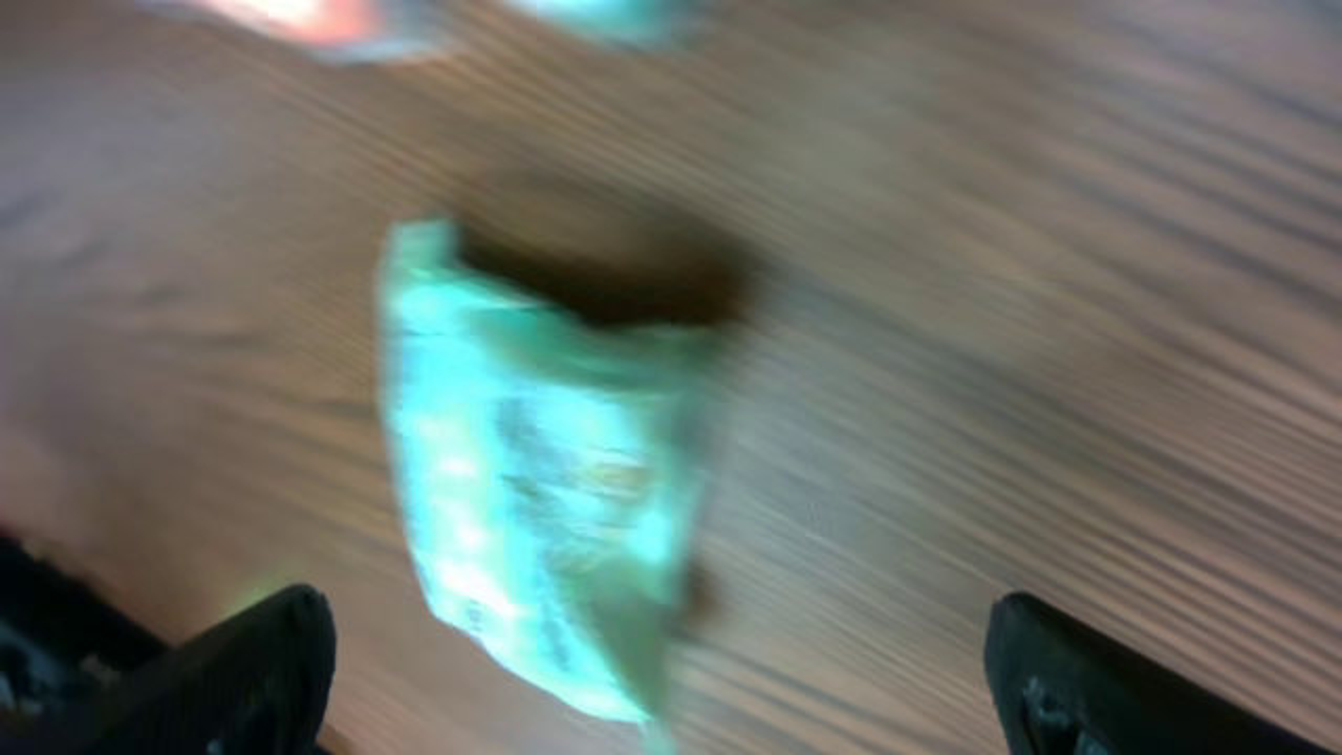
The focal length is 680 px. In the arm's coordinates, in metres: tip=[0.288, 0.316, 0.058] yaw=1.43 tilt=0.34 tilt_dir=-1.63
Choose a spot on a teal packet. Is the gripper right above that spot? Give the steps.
Teal packet: pixel (542, 405)
Spot straight below the gripper: (765, 409)
Offset right in the picture: about -0.040 m
Offset up in the picture: about 0.007 m
Picture right, in the arm's axes = (cos(yaw), sin(yaw)) = (cos(1.43), sin(1.43)) = (0.140, 0.990)
Picture up, in the arm's axes = (-sin(yaw), cos(yaw)) = (-0.990, 0.140)
Move = offset right * picture right + offset up * picture up = -0.040 * (0.140, 0.990) + 0.007 * (-0.990, 0.140) = (-0.013, -0.039) m
New position = tip + move = (0.288, 0.316) + (-0.013, -0.039) = (0.275, 0.277) m
Distance to move = sqrt((-0.013)^2 + (-0.039)^2) = 0.041 m
Lined up (within 0.02 m)? 0.041 >= 0.02, so no
